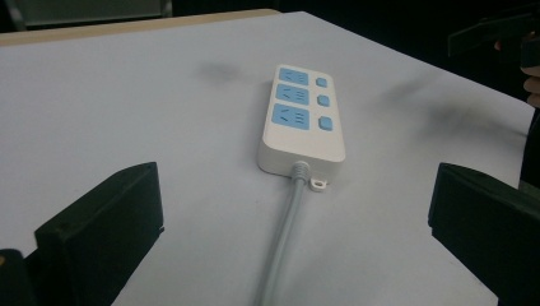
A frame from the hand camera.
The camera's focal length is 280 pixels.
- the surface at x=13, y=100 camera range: 25cm
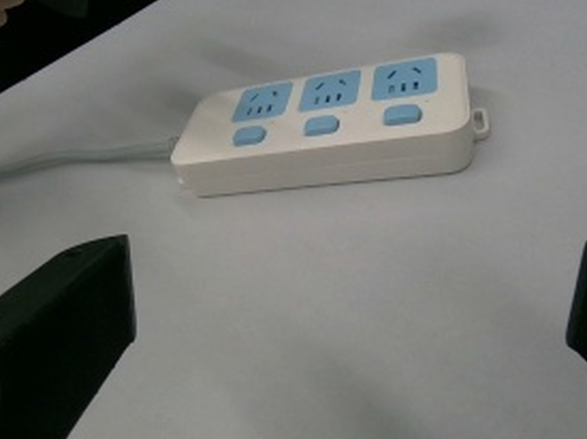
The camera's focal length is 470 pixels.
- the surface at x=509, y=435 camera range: 15cm
